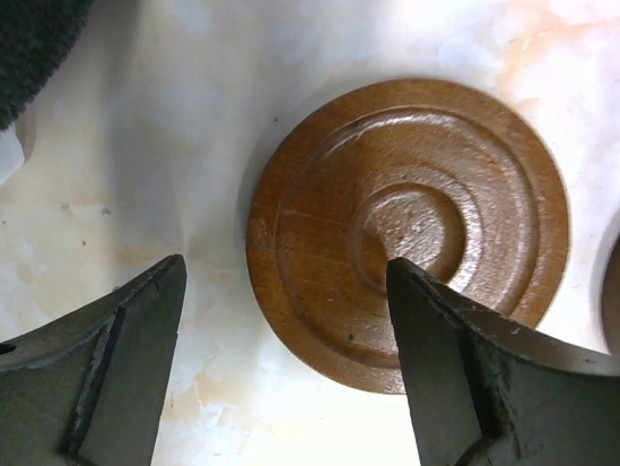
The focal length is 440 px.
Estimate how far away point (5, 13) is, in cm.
7.1
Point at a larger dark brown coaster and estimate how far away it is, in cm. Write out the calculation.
Pixel: (421, 171)
Endpoints: (259, 301), (548, 154)
Size in pixels = sqrt((548 - 259)**2 + (301 - 154)**2) = 324 px
Physical size ~ 10.8 cm
Distance from the camera = focal length * physical size / size in pixels = 440 * 10.8 / 324 = 14.7 cm
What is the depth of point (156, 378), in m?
0.119
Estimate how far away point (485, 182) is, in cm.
14.7
